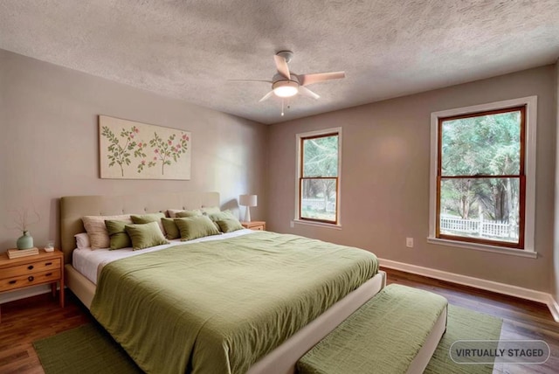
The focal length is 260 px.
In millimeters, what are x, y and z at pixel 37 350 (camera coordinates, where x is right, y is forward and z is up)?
(-1850, 1975, -1250)

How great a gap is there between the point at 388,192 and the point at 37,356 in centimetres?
416

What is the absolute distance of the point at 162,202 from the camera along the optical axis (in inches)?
146

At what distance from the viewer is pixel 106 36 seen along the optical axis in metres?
2.29

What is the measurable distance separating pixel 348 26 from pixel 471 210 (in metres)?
2.76

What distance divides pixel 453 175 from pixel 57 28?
4.54 metres

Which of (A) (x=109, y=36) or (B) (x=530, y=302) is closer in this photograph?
(A) (x=109, y=36)

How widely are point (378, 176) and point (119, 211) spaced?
3692mm

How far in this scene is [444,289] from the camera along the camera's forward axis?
10.4 feet

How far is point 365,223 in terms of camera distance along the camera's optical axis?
13.7 ft

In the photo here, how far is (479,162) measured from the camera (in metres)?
3.24

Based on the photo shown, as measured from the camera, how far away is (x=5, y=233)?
2631 mm

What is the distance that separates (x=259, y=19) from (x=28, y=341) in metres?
3.18

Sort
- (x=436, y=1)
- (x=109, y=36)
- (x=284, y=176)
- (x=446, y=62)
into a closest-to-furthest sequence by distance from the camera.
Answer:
(x=436, y=1)
(x=109, y=36)
(x=446, y=62)
(x=284, y=176)

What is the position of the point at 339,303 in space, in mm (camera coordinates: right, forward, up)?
(471, 2039, -919)

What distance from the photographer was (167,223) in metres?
3.29

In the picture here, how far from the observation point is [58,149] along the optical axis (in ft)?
9.62

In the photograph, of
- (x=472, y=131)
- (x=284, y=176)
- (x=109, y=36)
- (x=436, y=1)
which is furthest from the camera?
(x=284, y=176)

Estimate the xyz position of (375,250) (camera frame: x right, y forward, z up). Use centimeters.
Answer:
(151, 409, -100)

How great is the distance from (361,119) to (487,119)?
162 cm

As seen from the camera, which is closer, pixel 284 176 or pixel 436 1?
pixel 436 1

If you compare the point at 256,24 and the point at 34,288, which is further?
the point at 34,288

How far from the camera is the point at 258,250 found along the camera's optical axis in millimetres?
2701
